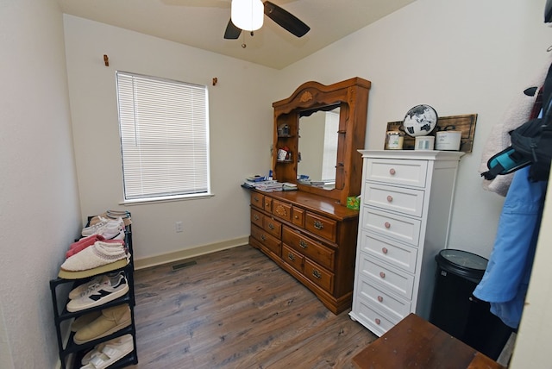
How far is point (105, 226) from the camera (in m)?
1.820
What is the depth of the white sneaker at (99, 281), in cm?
141.2
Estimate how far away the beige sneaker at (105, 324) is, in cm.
137.3
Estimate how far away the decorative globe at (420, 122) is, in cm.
163.7
